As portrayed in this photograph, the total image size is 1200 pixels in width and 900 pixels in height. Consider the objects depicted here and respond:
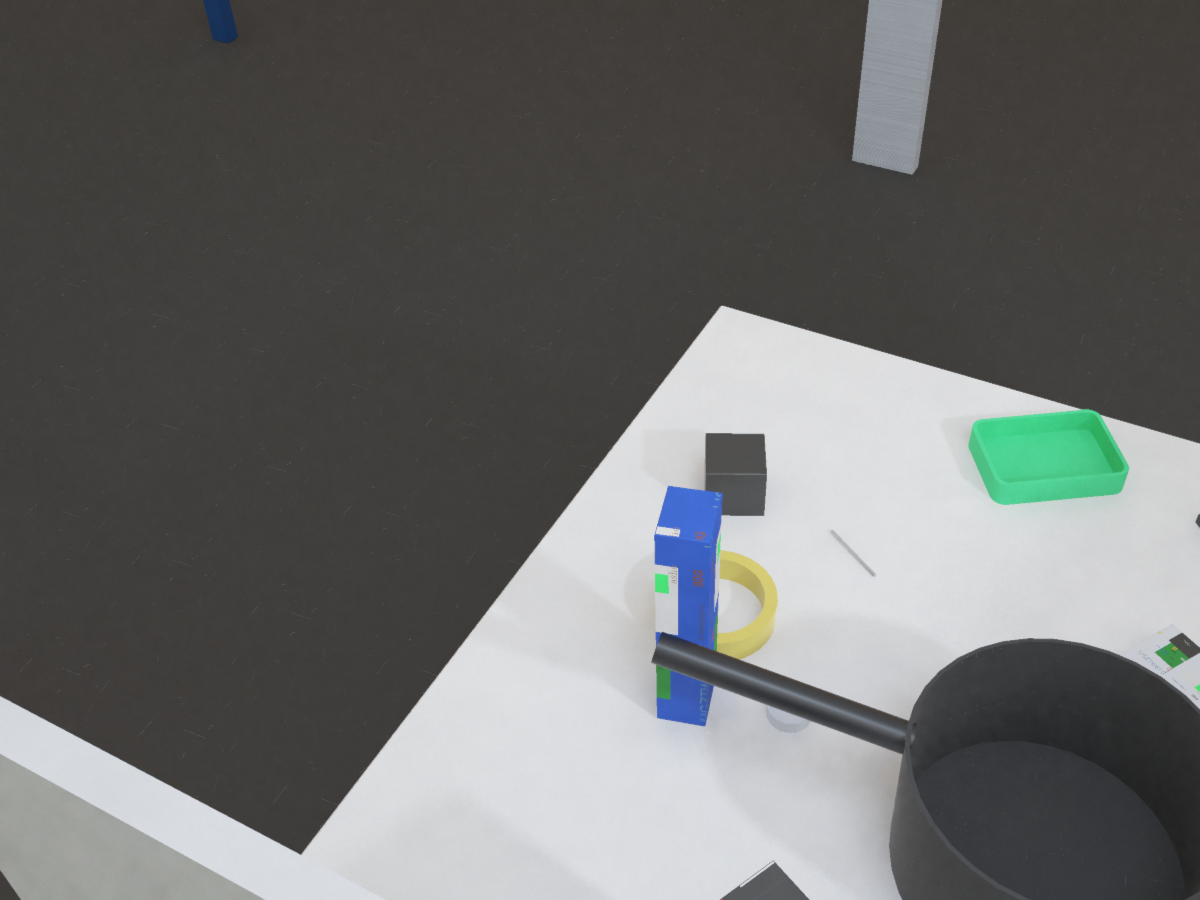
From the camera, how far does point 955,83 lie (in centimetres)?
297.8

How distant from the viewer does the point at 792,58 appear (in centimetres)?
309.4

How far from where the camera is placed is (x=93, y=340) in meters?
2.409

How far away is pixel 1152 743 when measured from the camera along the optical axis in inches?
34.58

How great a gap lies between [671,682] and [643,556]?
17.3 cm

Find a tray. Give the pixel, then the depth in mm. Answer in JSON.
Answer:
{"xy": [1047, 457], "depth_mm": 1159}

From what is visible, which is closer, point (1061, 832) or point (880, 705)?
point (1061, 832)

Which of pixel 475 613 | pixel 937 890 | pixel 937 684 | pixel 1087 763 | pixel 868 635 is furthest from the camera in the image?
pixel 475 613

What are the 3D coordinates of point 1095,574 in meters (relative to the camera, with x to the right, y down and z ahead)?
(0.402, 0.101, 1.063)

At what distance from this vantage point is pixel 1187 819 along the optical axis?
86.1 cm

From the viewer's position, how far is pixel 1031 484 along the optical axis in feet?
3.635

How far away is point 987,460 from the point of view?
3.707ft

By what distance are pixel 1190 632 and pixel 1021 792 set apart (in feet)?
0.706

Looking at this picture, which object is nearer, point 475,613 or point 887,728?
point 887,728

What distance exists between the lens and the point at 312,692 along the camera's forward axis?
5.949 ft

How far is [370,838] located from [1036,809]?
0.463 meters

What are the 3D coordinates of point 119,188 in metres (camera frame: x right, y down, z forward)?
(-1.022, -0.556, 2.789)

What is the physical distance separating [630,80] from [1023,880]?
8.100ft
